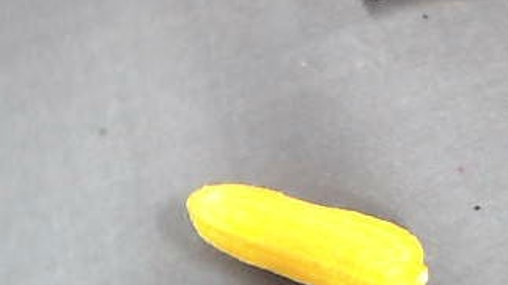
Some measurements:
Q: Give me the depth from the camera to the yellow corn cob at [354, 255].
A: Roughly 0.346 m
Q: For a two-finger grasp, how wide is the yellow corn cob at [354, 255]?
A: Roughly 0.040 m
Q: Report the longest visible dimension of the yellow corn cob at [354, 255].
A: Roughly 0.132 m
